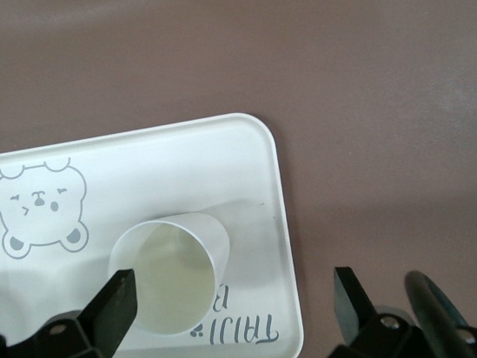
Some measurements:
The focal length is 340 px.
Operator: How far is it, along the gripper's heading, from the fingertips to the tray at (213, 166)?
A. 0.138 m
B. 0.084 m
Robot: A. 0.138 m
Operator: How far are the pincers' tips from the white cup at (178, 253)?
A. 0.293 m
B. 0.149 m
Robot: B. 0.149 m
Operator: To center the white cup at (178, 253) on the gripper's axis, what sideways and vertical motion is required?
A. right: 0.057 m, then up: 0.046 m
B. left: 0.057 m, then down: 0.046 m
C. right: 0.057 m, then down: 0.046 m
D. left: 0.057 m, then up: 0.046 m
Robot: B. left: 0.057 m, then down: 0.046 m
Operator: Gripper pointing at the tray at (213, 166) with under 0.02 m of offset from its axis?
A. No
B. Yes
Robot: A. No
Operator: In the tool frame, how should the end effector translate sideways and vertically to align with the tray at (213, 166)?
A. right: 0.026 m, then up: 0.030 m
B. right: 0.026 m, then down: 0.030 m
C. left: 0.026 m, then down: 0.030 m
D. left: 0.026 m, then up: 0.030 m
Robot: D. left: 0.026 m, then up: 0.030 m
